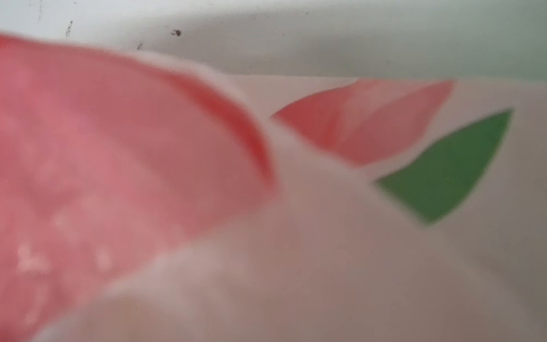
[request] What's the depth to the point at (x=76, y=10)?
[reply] 230 millimetres
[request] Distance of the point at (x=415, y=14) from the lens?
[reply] 176 millimetres
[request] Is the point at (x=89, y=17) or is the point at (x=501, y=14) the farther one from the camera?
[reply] the point at (x=89, y=17)
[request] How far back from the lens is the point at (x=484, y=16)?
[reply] 169 millimetres
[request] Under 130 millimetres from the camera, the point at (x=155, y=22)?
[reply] no
